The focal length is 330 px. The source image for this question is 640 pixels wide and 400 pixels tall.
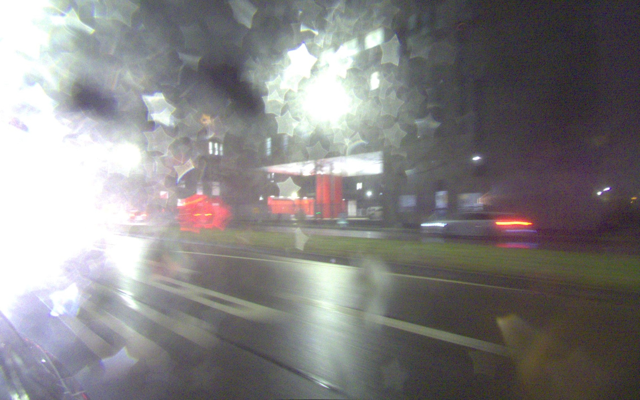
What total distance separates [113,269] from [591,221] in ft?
109

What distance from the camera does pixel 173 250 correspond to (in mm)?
11686

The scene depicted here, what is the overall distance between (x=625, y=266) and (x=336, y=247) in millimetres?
6889

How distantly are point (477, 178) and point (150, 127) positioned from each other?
65202mm

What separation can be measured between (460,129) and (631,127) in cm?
932

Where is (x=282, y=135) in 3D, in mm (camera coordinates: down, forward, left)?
(-7914, 42498, 4129)

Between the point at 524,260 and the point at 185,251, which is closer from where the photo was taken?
the point at 524,260

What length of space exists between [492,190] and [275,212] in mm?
25709

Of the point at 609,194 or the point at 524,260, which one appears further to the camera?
the point at 609,194

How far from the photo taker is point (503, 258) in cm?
815

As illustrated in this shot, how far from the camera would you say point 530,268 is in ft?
22.2

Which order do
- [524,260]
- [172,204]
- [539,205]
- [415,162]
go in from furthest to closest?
1. [172,204]
2. [415,162]
3. [539,205]
4. [524,260]

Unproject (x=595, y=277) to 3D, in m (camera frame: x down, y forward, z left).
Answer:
(1.32, 5.76, -4.86)

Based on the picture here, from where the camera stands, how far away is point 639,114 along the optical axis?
15584 millimetres

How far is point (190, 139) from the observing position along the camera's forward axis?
64.3m

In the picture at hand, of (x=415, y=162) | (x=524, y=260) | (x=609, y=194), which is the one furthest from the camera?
(x=415, y=162)

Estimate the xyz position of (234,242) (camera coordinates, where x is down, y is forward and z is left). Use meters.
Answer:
(1.52, 11.89, 2.88)

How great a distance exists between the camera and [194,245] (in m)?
12.8

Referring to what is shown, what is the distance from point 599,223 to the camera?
21.9 metres

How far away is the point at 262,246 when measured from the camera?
1067 cm

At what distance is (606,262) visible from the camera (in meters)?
7.35

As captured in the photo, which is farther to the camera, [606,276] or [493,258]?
[493,258]

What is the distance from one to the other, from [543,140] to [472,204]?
21.7ft
